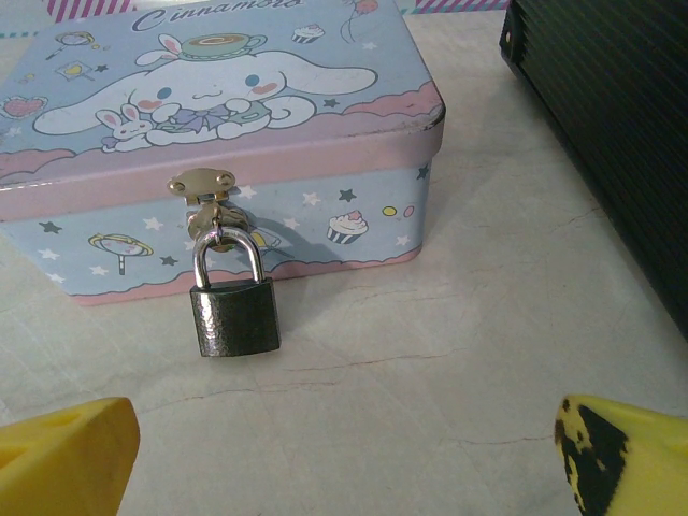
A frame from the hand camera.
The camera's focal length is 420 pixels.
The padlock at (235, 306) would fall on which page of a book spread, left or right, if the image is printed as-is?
Left
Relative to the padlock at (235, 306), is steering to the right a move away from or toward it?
Away from
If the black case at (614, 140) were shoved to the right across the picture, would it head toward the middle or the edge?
The edge
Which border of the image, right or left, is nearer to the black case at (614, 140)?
Right
